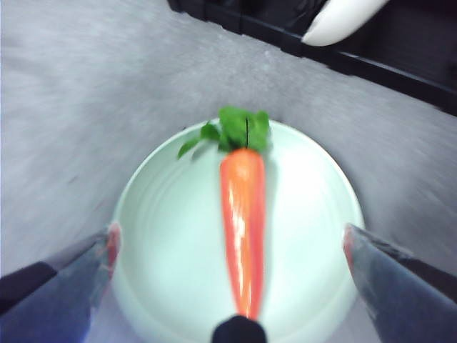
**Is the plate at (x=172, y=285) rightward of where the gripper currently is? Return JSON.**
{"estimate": false}

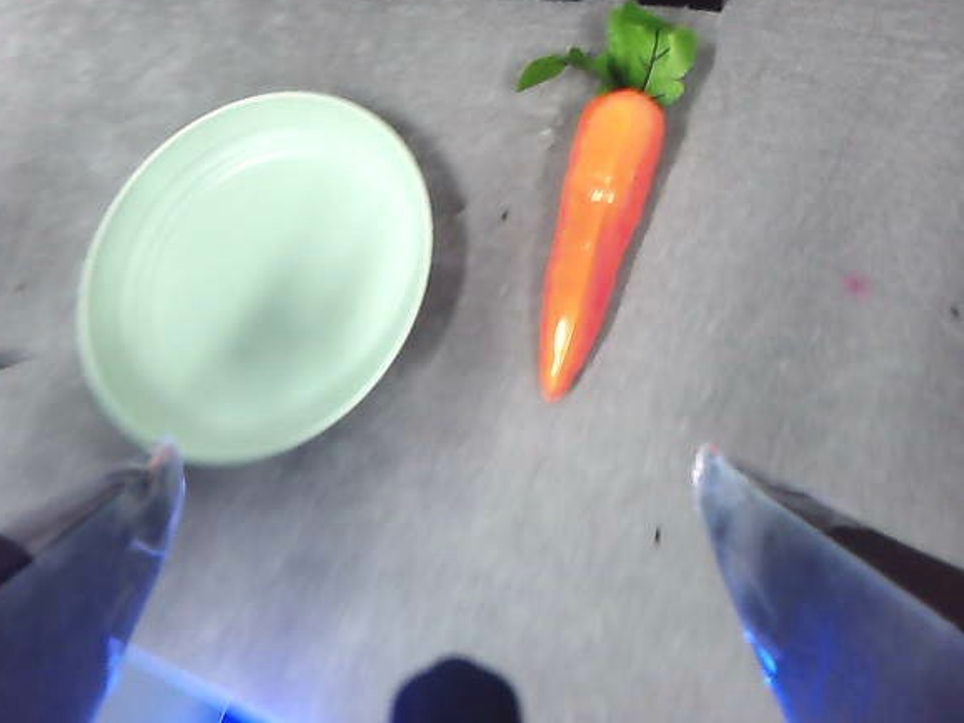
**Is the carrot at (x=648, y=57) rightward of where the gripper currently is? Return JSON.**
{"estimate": true}

